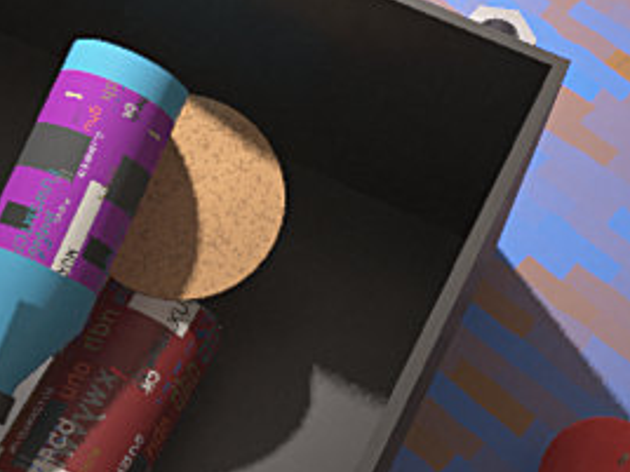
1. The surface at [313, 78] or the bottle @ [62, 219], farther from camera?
the surface at [313, 78]
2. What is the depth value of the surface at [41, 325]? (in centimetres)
59.5 centimetres
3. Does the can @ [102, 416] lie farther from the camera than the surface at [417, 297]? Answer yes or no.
no
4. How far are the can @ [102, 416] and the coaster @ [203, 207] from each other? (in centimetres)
10.9 centimetres
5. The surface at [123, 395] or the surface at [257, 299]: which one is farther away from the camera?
the surface at [257, 299]
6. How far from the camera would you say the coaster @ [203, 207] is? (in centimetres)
66.3 centimetres
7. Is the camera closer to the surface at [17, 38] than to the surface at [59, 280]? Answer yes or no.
no
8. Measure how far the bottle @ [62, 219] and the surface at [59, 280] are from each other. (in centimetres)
2.6 centimetres
